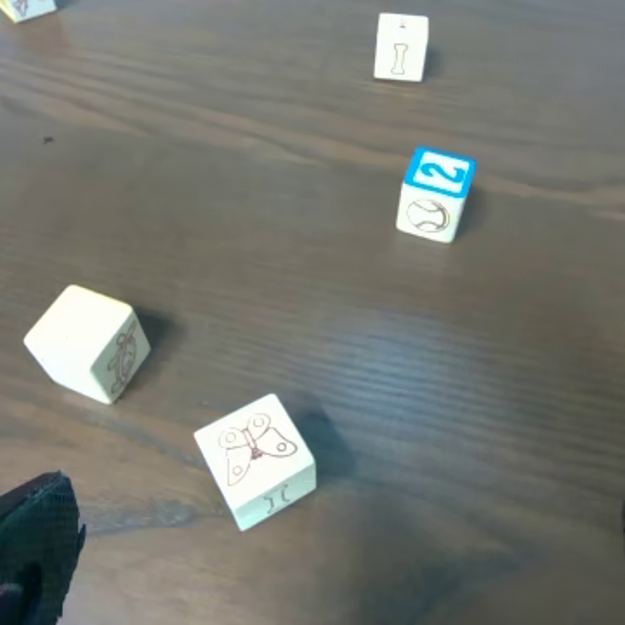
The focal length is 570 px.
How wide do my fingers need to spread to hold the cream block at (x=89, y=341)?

That'd be about 1.6 inches.

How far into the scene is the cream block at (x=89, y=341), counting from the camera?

Looks like 7.9 inches.

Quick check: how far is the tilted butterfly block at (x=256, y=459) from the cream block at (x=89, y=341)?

Approximately 3.0 inches.

